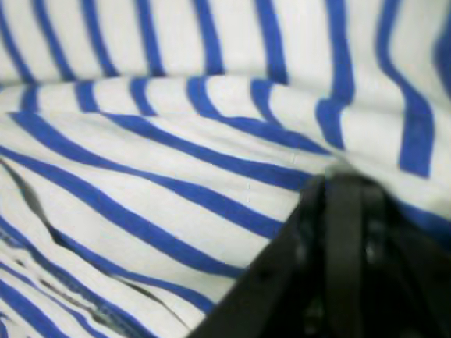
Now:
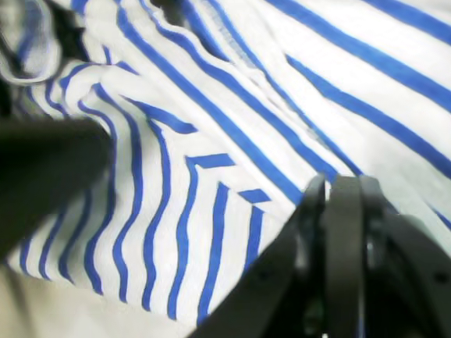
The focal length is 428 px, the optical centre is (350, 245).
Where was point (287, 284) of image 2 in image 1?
on the gripper
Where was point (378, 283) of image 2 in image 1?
on the gripper
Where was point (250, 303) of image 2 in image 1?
on the gripper
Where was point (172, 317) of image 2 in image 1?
out of view
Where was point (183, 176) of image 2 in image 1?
out of view
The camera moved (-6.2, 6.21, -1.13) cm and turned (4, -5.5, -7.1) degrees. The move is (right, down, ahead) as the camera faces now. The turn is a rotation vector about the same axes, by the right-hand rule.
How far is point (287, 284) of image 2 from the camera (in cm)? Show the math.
In image 1: it moves with the camera, so can't triangulate
Depth: about 8.2 cm
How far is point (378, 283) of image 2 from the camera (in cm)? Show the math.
In image 1: it moves with the camera, so can't triangulate
Depth: about 9.4 cm
